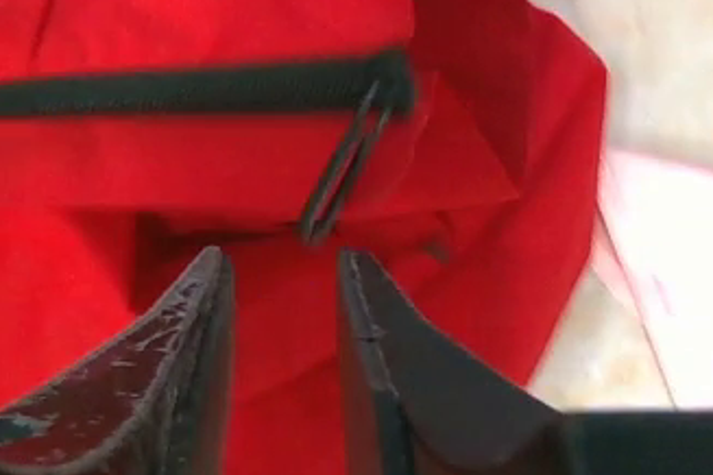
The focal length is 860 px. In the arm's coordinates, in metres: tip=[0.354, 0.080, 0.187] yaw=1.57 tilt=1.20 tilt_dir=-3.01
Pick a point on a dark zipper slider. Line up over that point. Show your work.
Dark zipper slider: at (341, 175)
Spot straight below the gripper: (453, 341)
Gap right in the picture: about -0.002 m
Gap up in the picture: about 0.026 m
Picture right, in the arm's axes = (cos(yaw), sin(yaw)) = (cos(1.57), sin(1.57)) = (0.001, 1.000)
Picture up, in the arm's axes = (-sin(yaw), cos(yaw)) = (-1.000, 0.001)
Move = gap right * picture right + gap up * picture up = -0.002 * (0.001, 1.000) + 0.026 * (-1.000, 0.001) = (-0.026, -0.002) m
New position = tip + move = (0.354, 0.080) + (-0.026, -0.002) = (0.328, 0.078) m
Length of the move = sqrt((-0.026)^2 + (-0.002)^2) = 0.026 m
Lined up to begin with (within 0.02 m)? 0.026 >= 0.02, so no
